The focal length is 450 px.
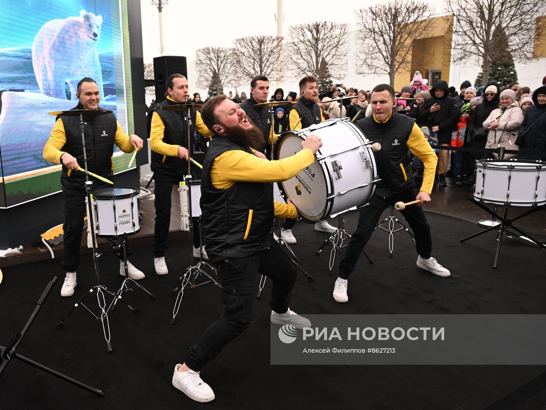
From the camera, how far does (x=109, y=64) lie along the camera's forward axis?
293 inches

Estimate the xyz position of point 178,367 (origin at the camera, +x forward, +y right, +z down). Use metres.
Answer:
(3.07, -0.65, 1.12)

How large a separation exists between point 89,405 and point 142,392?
337 mm

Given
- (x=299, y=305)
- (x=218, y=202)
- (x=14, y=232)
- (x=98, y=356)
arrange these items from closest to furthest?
(x=218, y=202) < (x=98, y=356) < (x=299, y=305) < (x=14, y=232)

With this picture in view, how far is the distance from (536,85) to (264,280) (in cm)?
2226

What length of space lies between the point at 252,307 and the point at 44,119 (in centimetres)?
460

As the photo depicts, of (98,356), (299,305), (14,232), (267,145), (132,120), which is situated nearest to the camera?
(98,356)

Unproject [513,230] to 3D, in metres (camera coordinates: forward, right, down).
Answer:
(6.50, 3.48, 0.37)

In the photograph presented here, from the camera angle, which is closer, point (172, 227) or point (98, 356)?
point (98, 356)

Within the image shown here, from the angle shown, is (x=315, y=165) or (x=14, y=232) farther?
(x=14, y=232)

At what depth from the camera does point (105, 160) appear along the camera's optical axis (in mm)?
4677

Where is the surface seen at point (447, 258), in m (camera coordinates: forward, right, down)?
(5.59, 2.16, 0.66)

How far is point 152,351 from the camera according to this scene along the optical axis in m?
3.56

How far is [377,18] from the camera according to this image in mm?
26692

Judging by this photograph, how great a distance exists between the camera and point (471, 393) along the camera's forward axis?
3.01 metres

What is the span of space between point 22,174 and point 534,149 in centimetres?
818

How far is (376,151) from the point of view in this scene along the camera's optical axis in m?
4.31

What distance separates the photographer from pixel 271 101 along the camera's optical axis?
4367mm

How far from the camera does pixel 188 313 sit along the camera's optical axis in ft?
13.7

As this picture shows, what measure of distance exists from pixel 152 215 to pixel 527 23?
20.1 metres

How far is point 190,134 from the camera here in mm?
4503

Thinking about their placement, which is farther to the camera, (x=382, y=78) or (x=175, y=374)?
(x=382, y=78)

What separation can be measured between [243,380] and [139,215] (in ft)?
6.46
